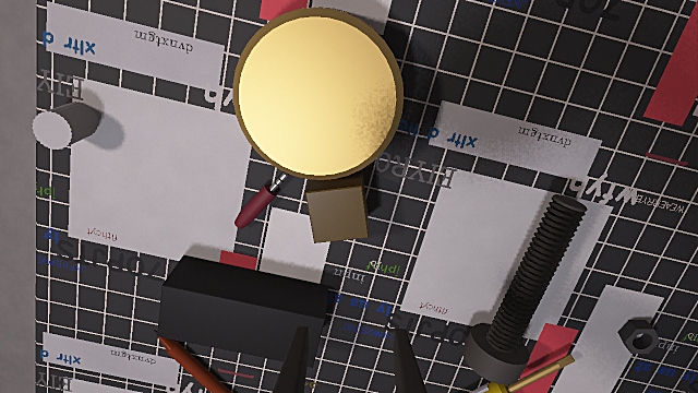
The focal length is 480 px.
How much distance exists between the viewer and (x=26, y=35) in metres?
1.05

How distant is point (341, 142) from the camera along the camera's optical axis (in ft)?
0.80

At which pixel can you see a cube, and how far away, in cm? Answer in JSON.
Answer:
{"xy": [338, 209], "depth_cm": 26.2}

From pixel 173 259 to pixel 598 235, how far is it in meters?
0.27

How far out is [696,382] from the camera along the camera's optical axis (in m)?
0.34

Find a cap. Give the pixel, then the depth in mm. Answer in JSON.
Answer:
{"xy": [64, 124], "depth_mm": 252}

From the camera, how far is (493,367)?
0.29 meters

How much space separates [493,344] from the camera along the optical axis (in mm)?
298

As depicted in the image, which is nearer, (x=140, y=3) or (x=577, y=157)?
(x=140, y=3)

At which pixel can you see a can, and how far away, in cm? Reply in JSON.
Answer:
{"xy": [317, 93], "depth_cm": 23.5}

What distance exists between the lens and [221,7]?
0.26m

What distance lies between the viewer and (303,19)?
223 mm

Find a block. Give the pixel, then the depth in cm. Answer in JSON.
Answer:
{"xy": [240, 309], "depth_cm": 28.0}

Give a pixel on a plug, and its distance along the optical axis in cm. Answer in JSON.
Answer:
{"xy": [259, 203], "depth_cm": 28.5}

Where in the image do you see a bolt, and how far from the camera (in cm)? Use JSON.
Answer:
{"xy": [522, 297], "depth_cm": 28.3}

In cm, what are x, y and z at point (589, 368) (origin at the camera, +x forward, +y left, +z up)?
(33.4, -16.6, -11.8)

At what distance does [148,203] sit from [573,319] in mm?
282

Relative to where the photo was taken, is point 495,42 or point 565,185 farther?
point 565,185

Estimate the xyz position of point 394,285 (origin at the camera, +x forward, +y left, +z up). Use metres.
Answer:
(0.314, -0.029, -0.058)

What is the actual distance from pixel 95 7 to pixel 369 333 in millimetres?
253

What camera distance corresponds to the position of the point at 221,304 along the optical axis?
0.916 feet

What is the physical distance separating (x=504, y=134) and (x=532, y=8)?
0.07 m

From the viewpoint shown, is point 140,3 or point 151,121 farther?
point 151,121
